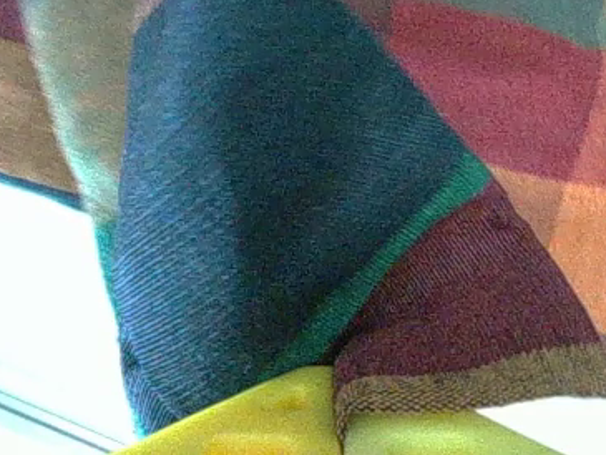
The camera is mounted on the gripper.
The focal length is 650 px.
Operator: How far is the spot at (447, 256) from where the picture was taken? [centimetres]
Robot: I'd estimate 10.8 cm.
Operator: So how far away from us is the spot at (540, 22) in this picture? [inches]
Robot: 6.3 in.
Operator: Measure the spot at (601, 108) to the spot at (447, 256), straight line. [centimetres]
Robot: The distance is about 8.2 cm.
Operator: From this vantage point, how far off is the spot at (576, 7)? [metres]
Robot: Estimated at 0.158 m.
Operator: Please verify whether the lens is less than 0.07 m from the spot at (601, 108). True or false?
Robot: False.
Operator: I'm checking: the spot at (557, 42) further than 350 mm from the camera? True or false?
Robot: False.
